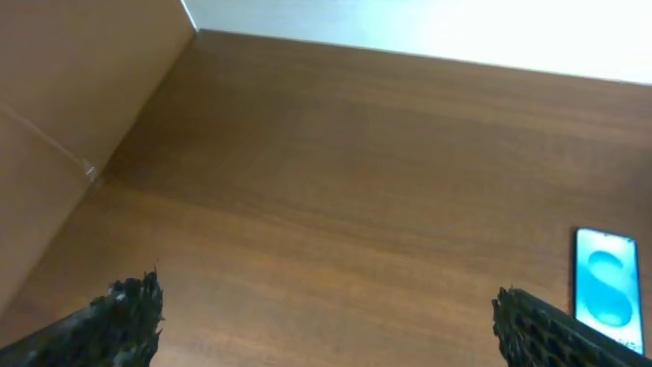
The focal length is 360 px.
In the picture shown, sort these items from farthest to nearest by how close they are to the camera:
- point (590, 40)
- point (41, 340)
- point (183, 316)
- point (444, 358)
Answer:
point (590, 40)
point (183, 316)
point (444, 358)
point (41, 340)

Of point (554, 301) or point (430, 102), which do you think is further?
point (430, 102)

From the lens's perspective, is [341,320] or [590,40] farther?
[590,40]

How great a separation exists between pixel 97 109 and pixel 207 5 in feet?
1.070

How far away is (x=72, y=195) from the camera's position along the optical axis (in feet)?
2.033

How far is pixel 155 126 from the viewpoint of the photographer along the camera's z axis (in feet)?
2.307

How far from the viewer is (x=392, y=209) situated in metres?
0.565

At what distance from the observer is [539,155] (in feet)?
1.924

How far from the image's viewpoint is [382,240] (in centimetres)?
54.1

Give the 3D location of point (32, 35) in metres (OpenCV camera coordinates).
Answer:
(-0.416, -0.211, 0.517)

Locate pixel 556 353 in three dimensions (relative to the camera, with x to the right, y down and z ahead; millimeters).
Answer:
(49, 36, 76)

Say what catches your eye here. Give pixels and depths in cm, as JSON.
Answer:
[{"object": "plain brown panel", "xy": [56, 88], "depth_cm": 56.0}]

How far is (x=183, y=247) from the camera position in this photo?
56.9cm

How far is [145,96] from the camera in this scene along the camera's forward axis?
73.4 cm

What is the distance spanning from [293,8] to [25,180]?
1.790ft

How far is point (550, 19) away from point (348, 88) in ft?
1.194

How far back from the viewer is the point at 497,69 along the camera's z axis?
690 millimetres

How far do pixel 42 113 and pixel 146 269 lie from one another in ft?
0.923
